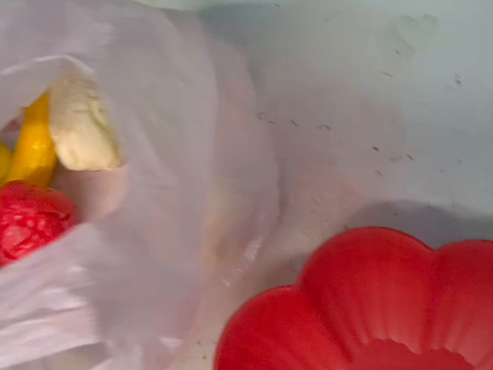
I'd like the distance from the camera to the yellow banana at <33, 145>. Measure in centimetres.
about 39.3 cm
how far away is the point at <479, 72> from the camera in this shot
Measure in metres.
about 0.393 m
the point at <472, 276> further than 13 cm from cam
yes
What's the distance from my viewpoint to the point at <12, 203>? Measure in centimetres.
about 35.7 cm
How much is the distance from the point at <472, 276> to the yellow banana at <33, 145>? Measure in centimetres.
about 34.1 cm
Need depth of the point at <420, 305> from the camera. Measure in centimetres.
about 31.7 cm
